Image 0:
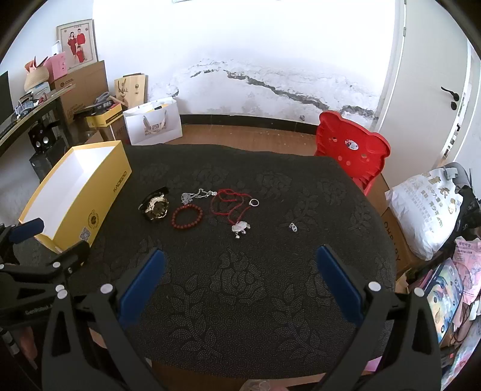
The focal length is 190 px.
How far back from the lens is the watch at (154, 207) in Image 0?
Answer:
13.4 inches
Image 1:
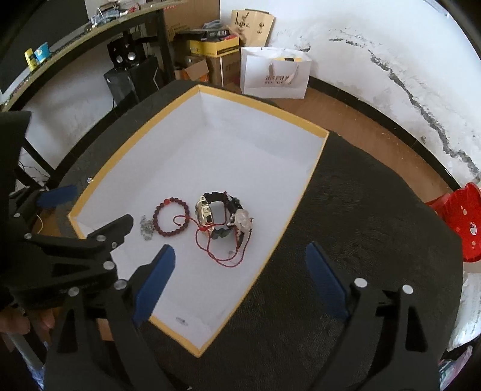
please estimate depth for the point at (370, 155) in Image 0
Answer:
22.9 inches
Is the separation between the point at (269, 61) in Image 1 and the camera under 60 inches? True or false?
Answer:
true
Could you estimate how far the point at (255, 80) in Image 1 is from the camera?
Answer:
39.6 inches
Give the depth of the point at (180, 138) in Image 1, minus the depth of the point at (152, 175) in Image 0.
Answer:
-5.3 inches
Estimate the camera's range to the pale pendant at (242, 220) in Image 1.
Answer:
9.8 inches
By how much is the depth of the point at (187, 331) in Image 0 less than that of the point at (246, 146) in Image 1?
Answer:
4.9 inches
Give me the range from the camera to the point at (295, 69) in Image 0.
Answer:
48.0 inches
